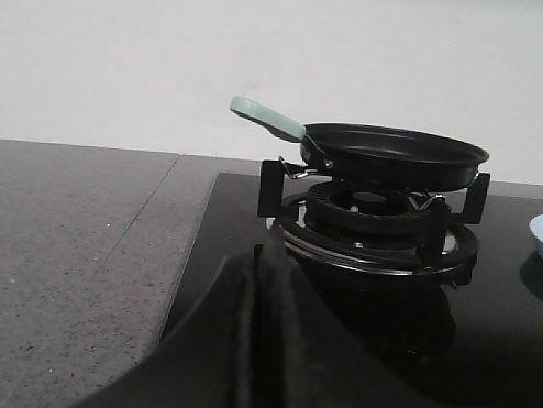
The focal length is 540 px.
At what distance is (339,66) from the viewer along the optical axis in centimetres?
70.9

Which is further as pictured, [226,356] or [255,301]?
[255,301]

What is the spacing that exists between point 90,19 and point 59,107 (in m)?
0.13

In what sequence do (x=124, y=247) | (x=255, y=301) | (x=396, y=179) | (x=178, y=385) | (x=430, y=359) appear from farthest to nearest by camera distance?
(x=124, y=247), (x=396, y=179), (x=430, y=359), (x=255, y=301), (x=178, y=385)

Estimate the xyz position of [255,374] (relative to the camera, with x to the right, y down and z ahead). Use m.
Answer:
(-0.003, 0.030, 0.096)

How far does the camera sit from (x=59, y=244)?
0.42 meters

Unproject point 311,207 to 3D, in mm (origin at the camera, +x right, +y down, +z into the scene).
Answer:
(34, 3, 457)

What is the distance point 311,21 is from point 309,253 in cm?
38.5

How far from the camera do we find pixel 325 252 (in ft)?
1.36

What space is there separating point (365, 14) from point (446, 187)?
0.37 meters

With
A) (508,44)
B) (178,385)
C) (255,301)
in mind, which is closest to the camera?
(178,385)

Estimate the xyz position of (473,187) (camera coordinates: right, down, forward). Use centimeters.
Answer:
(18.6, -1.6, 50.3)

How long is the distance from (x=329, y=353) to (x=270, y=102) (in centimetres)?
66.3

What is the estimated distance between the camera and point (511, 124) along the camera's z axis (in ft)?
2.42

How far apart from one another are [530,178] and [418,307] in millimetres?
489

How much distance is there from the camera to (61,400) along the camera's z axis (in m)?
0.26

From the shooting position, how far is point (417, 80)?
0.72 meters

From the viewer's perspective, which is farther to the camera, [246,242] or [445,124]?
[445,124]

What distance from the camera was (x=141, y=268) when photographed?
15.51 inches

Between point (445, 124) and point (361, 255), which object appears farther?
point (445, 124)

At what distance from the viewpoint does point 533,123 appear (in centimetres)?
73.7

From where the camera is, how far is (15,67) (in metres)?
0.70

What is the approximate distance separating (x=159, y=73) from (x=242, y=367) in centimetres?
67.0
